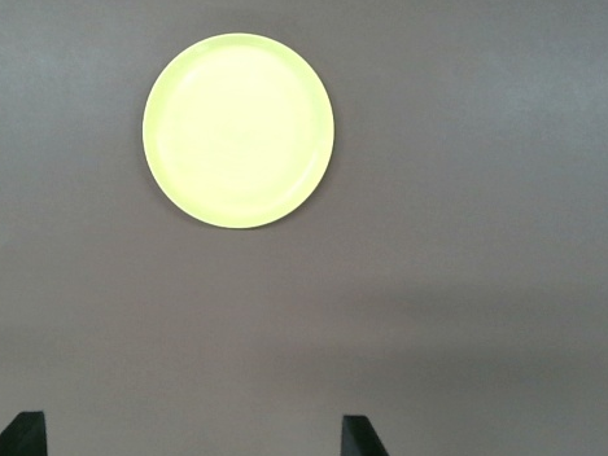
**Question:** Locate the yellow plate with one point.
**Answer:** (x=236, y=130)

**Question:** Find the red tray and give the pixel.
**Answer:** There isn't a red tray in this view.

